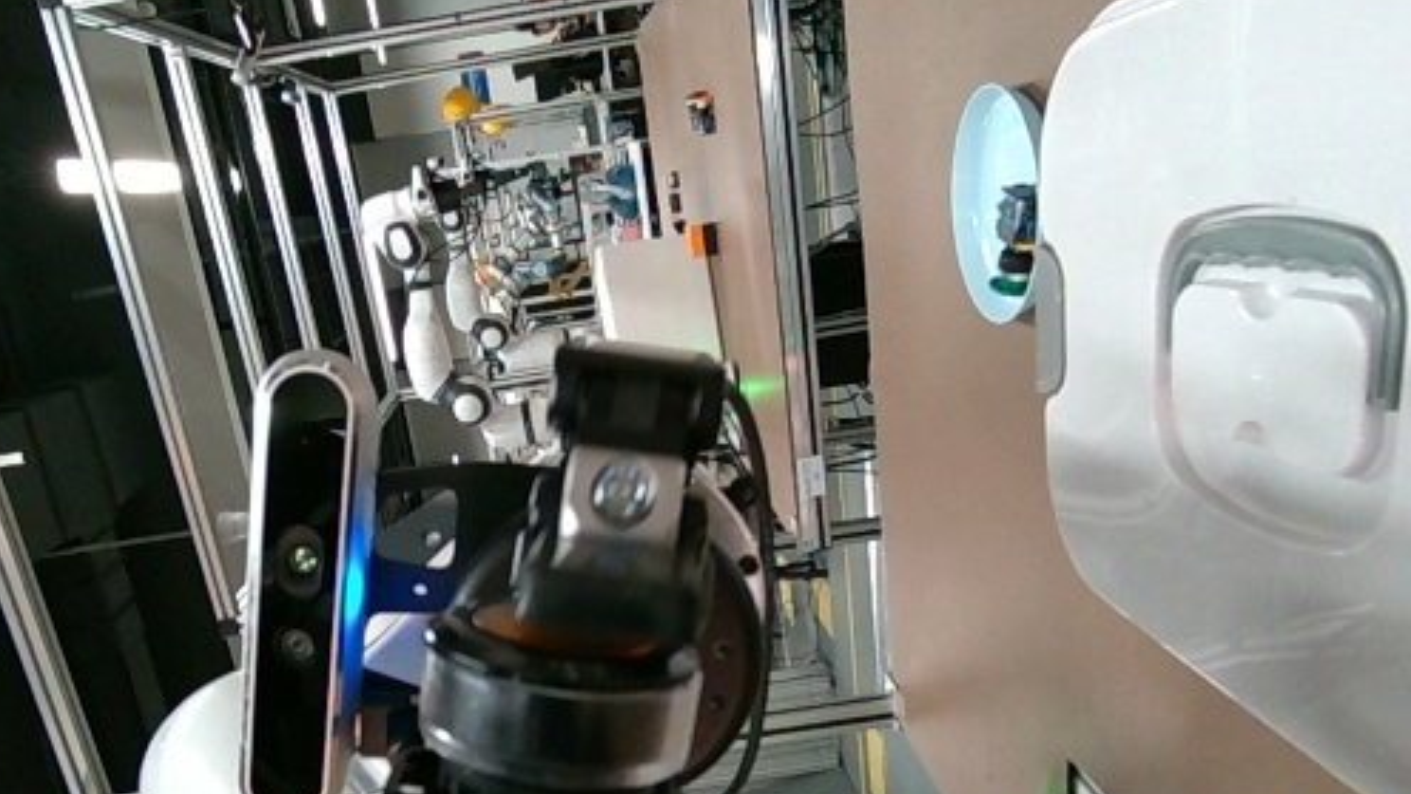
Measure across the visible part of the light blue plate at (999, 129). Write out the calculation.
Real span: about 18.7 cm
Edge pixels: (987, 316), (999, 86)
Span in the image = sqrt((999 - 987)^2 + (316 - 86)^2) = 230 px
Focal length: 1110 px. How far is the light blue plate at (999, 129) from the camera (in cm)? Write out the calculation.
Distance from the camera = focal length * real span / span in the image = 1110 * 18.7 / 230 = 90.2 cm
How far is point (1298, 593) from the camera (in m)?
0.33
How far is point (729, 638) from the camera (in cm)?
27.7
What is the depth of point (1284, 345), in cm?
32.0
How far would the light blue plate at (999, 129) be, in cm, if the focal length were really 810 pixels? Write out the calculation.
Distance from the camera = focal length * real span / span in the image = 810 * 18.7 / 230 = 65.9 cm
